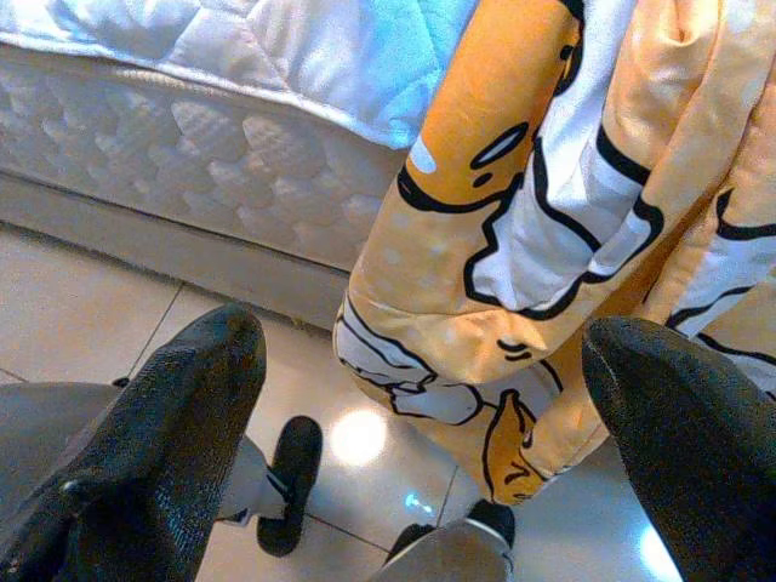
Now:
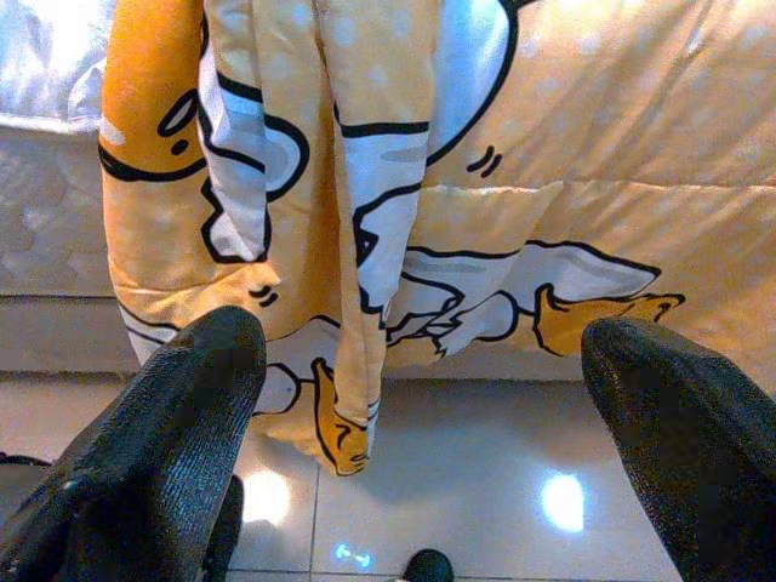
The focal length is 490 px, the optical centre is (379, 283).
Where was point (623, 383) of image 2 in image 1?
on the gripper
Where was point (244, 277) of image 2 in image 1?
[495, 322]
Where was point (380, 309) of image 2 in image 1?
hidden
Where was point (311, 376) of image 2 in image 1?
[496, 402]
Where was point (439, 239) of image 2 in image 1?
[733, 334]
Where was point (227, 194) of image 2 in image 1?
[526, 247]
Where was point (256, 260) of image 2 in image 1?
[518, 311]
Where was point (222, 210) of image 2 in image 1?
[497, 248]
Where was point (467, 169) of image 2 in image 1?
out of view
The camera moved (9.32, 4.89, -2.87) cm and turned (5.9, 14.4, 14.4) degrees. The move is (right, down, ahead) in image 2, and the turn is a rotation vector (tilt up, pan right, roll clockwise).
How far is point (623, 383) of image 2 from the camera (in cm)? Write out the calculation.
Same point in image 1: it moves with the camera, so can't triangulate
Estimated depth ≈ 8.7 cm
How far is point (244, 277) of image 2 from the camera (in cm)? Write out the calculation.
Same point in image 1: (495, 322)
Lens distortion: small
Without the rotation = (495, 322) rotated by (-5.9, -14.4, -14.4) degrees = (384, 357)
Disparity in x = 384 - 244 = 140 px
Pixels from centre = 384 - 379 = 5 px
Depth = (focal length · move right - pixels from centre · move ahead) / disparity = (490 · 9.32 - 5 · (-2.87)) / 140 = (4566.8 - (-14.35)) / 140 = 4581.15 / 140 = 32.7 cm
